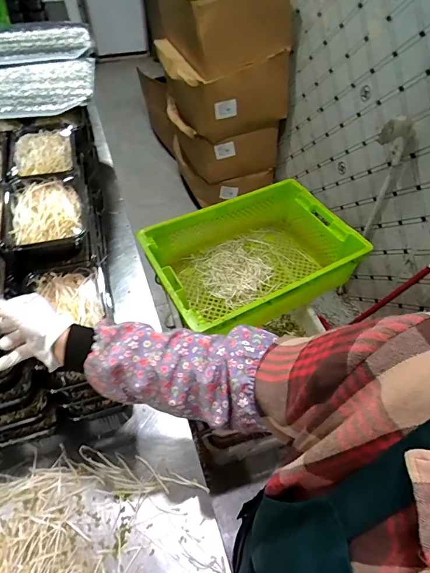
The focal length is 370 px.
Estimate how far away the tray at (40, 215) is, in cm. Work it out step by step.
Endpoints: (3, 215), (88, 215)
Physical size ≈ 14.8 cm
Size in pixels = 88 − 3 = 85 px
Distance = focal length × physical size ÷ size in pixels = 370 × 14.8 ÷ 85 = 64.4 cm
